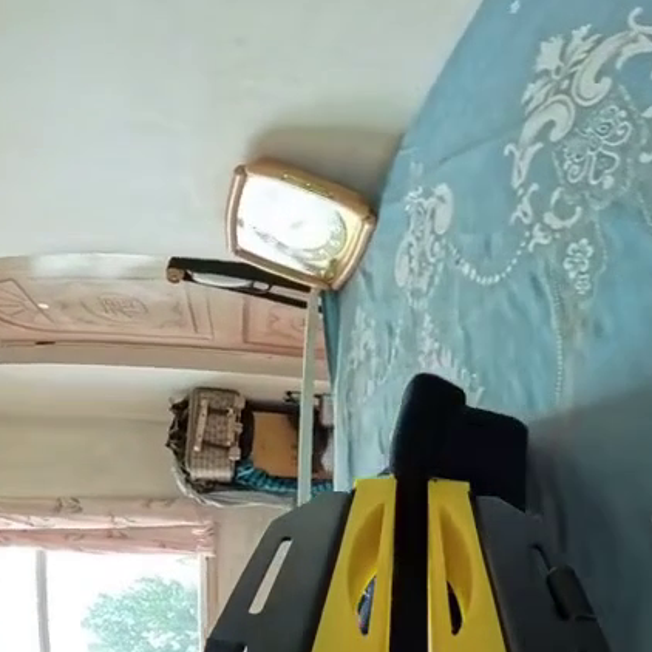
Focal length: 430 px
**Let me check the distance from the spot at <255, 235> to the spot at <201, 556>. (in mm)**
2670 mm

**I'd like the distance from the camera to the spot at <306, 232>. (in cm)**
120.7 cm

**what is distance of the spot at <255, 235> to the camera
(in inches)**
49.6 in

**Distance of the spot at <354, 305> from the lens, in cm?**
118.2 cm

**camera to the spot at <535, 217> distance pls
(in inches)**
17.1 in

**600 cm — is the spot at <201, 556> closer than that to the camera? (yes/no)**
yes

